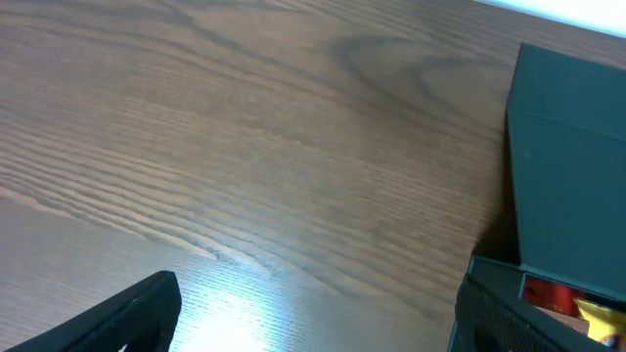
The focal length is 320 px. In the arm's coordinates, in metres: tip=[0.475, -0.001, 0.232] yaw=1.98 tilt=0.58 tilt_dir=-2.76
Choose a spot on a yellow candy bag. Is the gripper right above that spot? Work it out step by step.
Yellow candy bag: pixel (607, 319)
Going straight down, the gripper lands at: (310, 236)
Error right in the picture ≈ 0.273 m
Error up in the picture ≈ -0.071 m
Picture right, in the arm's axes = (cos(yaw), sin(yaw)) = (cos(1.98), sin(1.98)) = (-0.398, 0.917)
Picture up, in the arm's axes = (-sin(yaw), cos(yaw)) = (-0.917, -0.398)
Move = error right × picture right + error up × picture up = 0.273 × (-0.398, 0.917) + (-0.071) × (-0.917, -0.398) = (-0.044, 0.279) m
New position = tip + move = (0.475, -0.001) + (-0.044, 0.279) = (0.431, 0.278) m
Length of the move = √((-0.044)² + 0.279²) = 0.282 m
Lined up (within 0.02 m)? 0.282 ≥ 0.02, so no
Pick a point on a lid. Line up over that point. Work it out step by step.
Lid: pixel (565, 108)
Going straight down, the gripper lands at: (310, 236)
Error right in the picture ≈ 0.279 m
Error up in the picture ≈ 0.141 m
Picture right, in the arm's axes = (cos(yaw), sin(yaw)) = (cos(1.98), sin(1.98)) = (-0.398, 0.917)
Picture up, in the arm's axes = (-sin(yaw), cos(yaw)) = (-0.917, -0.398)
Move = error right × picture right + error up × picture up = 0.279 × (-0.398, 0.917) + 0.141 × (-0.917, -0.398) = (-0.240, 0.200) m
New position = tip + move = (0.475, -0.001) + (-0.240, 0.200) = (0.235, 0.199) m
Length of the move = √((-0.240)² + 0.200²) = 0.312 m
Lined up already (within 0.02 m)? 0.312 ≥ 0.02, so no
